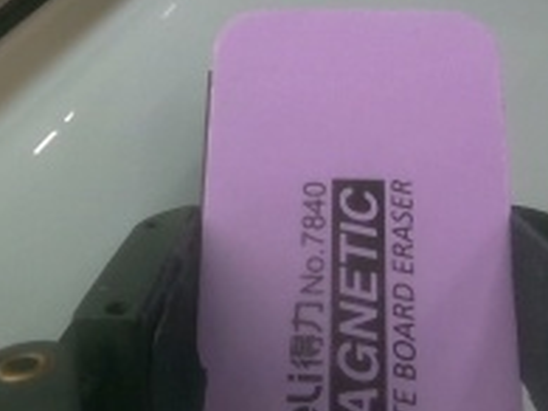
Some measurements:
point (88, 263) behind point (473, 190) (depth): 2 inches
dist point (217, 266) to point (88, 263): 2 inches
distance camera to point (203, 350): 3 inches
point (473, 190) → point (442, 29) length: 1 inch
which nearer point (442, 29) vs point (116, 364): Point (116, 364)
